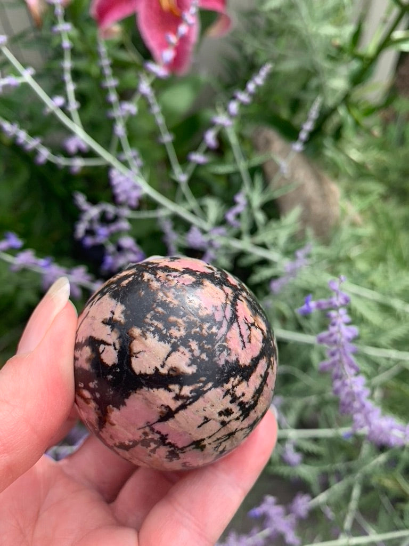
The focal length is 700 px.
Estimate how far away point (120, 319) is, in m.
0.172
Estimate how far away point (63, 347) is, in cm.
17.9
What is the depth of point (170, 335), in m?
0.169
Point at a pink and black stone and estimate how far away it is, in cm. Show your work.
Location: (173, 363)
Edges: (164, 470), (181, 258)
Span in the image = √((181 - 164)² + (470 - 258)²) = 213 px
Physical span ≈ 5.2 cm
Distance = focal length · physical span / span in the image = 700 · 5.2 / 213 = 17.1 cm
